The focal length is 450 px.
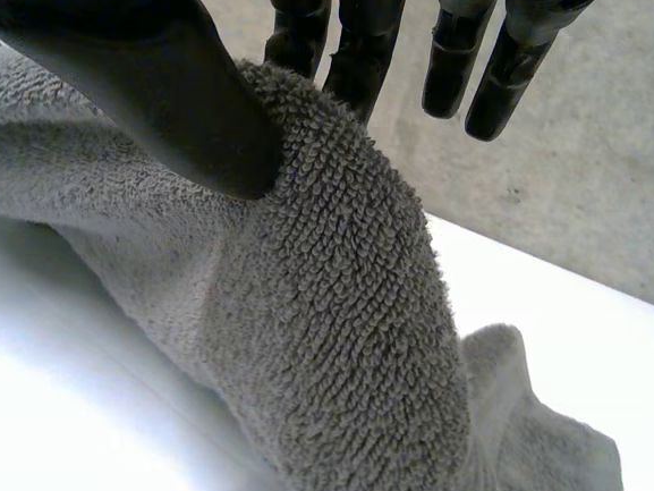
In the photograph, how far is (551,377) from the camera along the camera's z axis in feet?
1.363

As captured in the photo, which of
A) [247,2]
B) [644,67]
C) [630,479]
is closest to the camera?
[630,479]

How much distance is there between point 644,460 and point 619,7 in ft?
1.604

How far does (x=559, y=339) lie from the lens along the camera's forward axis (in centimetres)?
46.8

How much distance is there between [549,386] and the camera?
15.93 inches

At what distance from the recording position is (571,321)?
50.1 centimetres

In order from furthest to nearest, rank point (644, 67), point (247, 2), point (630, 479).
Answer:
1. point (247, 2)
2. point (644, 67)
3. point (630, 479)

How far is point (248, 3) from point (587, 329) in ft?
2.404

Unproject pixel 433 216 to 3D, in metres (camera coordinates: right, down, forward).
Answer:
(0.165, -0.046, 0.699)

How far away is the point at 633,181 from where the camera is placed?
1.846ft

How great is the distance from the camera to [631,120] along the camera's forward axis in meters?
0.548

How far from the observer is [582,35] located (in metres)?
0.551

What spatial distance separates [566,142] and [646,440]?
14.40 inches

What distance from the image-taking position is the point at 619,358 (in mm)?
463

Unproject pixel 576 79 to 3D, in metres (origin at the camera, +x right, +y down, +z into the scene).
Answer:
(0.315, -0.210, 0.566)

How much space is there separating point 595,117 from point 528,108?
7.9cm

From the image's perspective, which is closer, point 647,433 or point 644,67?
point 647,433

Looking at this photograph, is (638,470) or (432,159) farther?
(432,159)

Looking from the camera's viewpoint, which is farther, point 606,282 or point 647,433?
point 606,282

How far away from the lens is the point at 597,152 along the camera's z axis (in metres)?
0.573

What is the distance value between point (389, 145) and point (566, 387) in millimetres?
433

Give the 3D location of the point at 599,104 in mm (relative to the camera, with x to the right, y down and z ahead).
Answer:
(339, -176, 560)

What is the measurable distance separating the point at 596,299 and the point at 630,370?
0.411 feet
